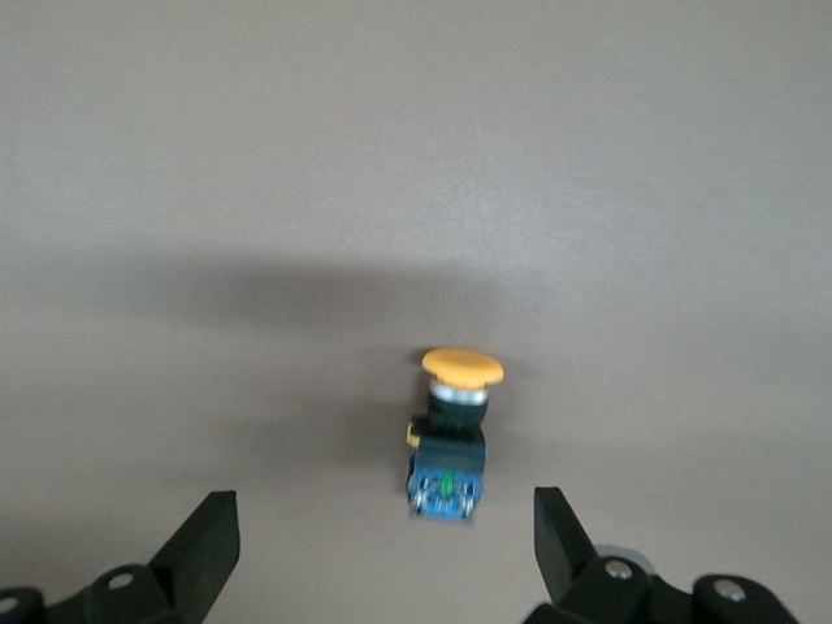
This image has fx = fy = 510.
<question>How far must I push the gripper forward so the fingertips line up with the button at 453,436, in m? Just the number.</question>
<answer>0.074</answer>
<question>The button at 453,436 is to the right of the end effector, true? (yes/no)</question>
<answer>Yes</answer>
